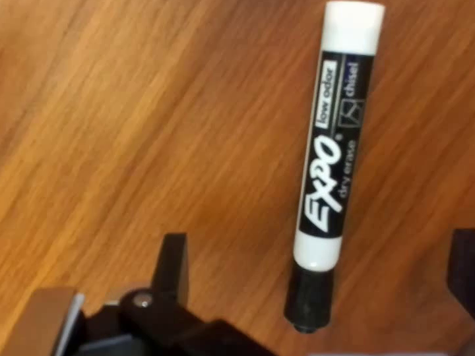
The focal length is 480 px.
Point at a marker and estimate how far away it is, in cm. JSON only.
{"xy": [352, 18], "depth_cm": 15.2}
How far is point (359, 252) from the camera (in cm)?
18.9
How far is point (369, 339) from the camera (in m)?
0.201
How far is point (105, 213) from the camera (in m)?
0.186
